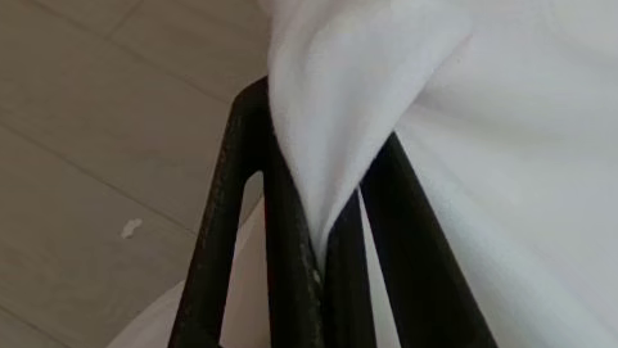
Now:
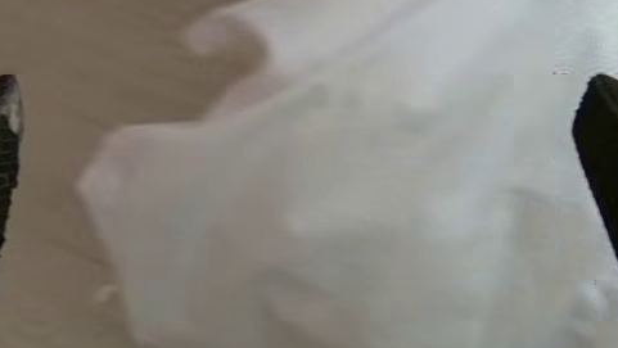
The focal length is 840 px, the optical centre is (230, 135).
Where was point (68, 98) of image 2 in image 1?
[120, 34]
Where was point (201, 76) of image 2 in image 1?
[255, 30]
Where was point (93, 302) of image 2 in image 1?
[120, 238]
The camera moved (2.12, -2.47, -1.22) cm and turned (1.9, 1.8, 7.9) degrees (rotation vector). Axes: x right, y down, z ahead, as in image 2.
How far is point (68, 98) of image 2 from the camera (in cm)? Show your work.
In image 1: (120, 34)
Lens distortion: small
Without the rotation = (120, 34) rotated by (-1.9, -1.8, -7.9) degrees = (83, 80)
Parallax in y = 80 − 98 = -18 px
Pixels from centre = 80 − 135 = -55 px
Depth = (focal length × move down − pixels from centre × move ahead) ÷ parallax = (840 × (-2.47) − (-55) × (-1.22)) ÷ (-18) = (-2074.8 − 67.1) ÷ (-18) = -2141.9 ÷ (-18) = 119.0 cm
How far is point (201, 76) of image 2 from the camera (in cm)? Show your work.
In image 1: (255, 30)
Lens distortion: small
Without the rotation = (255, 30) rotated by (-1.9, -1.8, -7.9) degrees = (216, 58)
Parallax in y = 58 − 76 = -18 px
Pixels from centre = 58 − 135 = -77 px
Depth = (focal length × move down − pixels from centre × move ahead) ÷ parallax = (840 × (-2.47) − (-77) × (-1.22)) ÷ (-18) = (-2074.8 − 93.94) ÷ (-18) = -2168.74 ÷ (-18) = 120.5 cm
